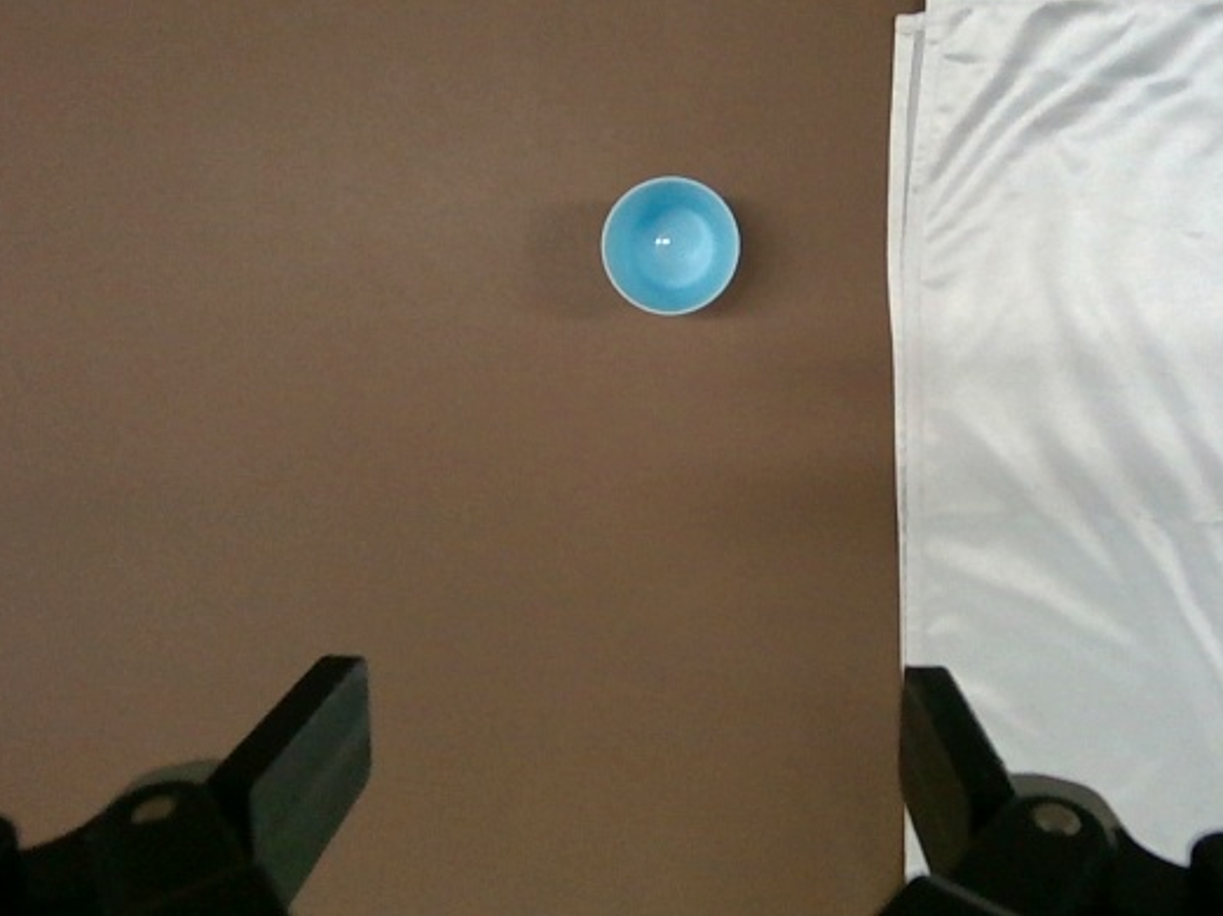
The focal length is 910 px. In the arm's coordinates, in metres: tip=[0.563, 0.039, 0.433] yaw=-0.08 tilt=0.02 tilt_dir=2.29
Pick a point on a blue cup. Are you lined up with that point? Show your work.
Blue cup: pixel (668, 235)
Going straight down, the gripper lands at: (688, 408)
Offset right in the picture ≈ -0.010 m
Offset up in the picture ≈ 0.113 m
Picture right, in the arm's axes = (cos(yaw), sin(yaw)) = (cos(-0.08), sin(-0.08)) = (0.997, -0.080)
Picture up, in the arm's axes = (-sin(yaw), cos(yaw)) = (0.080, 0.997)
Move = offset right · picture right + offset up · picture up = -0.010 · (0.997, -0.080) + 0.113 · (0.080, 0.997) = (-0.001, 0.113) m
Goal = tip + move = (0.563, 0.039) + (-0.001, 0.113) = (0.562, 0.152) m
Length of the move = √((-0.001)² + 0.113²) = 0.113 m
Lined up (within 0.02 m)? 0.113 ≥ 0.02, so no
